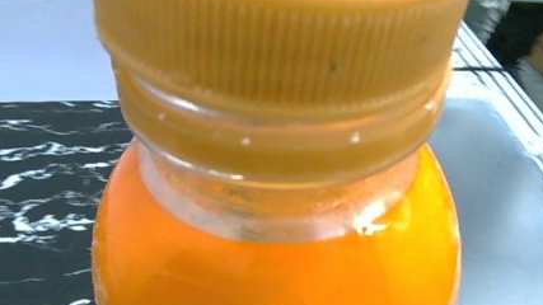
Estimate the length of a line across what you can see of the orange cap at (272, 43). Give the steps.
Actual size ≈ 3.8 cm
Edge pixels: (103, 43), (452, 43)
Size in the image = 452 − 103 = 349 px
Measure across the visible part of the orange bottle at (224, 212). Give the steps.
Actual size ≈ 5.7 cm
Edge pixels: (99, 212), (454, 212)
Size in the image = 454 − 99 = 355 px
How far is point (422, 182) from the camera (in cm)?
7.5
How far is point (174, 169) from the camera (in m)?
0.063
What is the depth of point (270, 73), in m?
0.049
